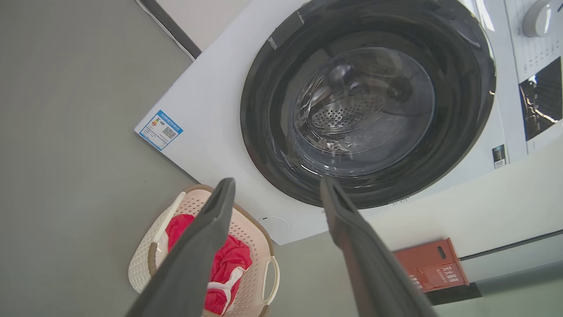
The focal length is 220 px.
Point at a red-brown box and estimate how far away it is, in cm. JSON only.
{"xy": [433, 264], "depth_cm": 189.3}
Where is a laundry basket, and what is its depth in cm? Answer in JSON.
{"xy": [250, 229], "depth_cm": 57.9}
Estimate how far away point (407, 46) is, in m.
0.393
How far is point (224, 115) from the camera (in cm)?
52.3
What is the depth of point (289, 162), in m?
0.569
